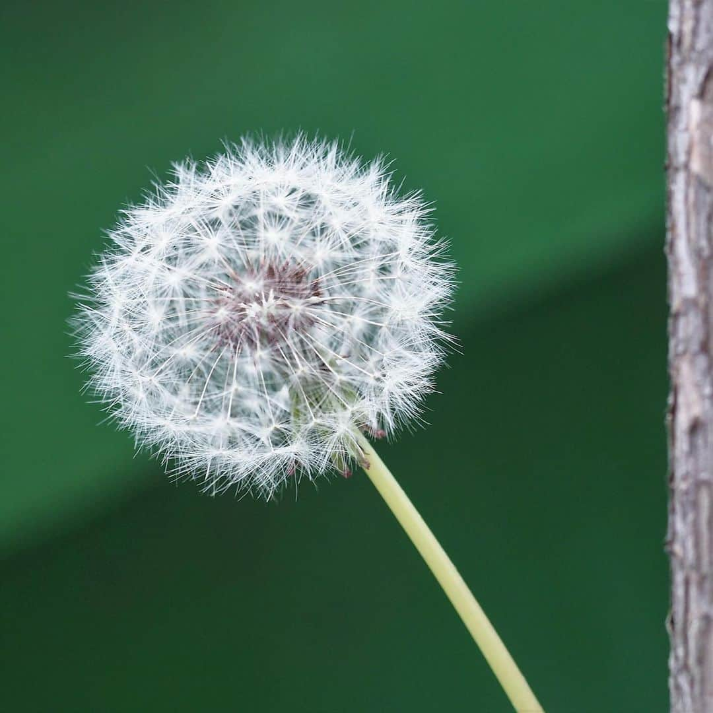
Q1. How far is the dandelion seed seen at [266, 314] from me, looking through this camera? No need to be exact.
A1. The dandelion seed seen at [266, 314] appears at a camera distance of 14 centimetres.

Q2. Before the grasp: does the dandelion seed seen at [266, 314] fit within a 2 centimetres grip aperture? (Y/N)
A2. N

